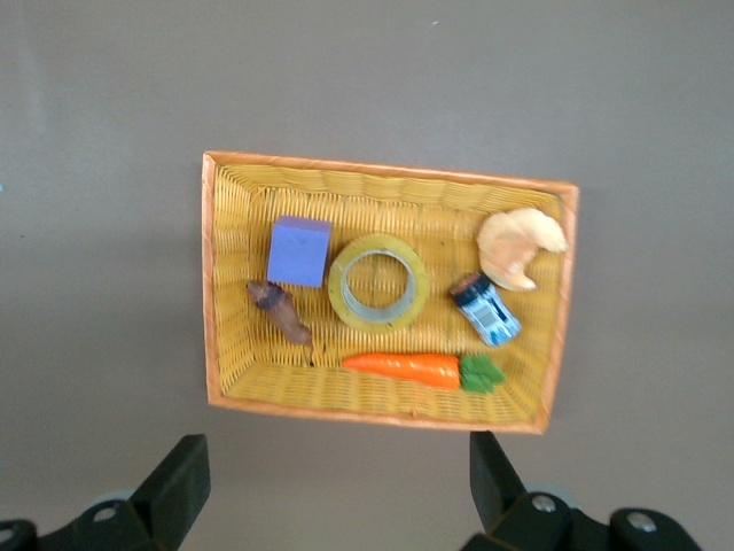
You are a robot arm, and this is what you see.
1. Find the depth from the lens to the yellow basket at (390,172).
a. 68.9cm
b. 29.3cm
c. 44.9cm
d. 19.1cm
c.
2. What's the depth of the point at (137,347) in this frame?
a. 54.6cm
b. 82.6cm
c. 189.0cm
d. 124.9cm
a.
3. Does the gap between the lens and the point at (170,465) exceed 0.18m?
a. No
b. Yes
a.
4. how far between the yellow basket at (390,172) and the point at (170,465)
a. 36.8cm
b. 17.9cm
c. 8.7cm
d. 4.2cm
a.
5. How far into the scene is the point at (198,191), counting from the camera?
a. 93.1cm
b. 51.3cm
b.
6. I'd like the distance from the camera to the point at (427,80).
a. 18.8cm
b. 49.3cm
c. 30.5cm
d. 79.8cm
b.
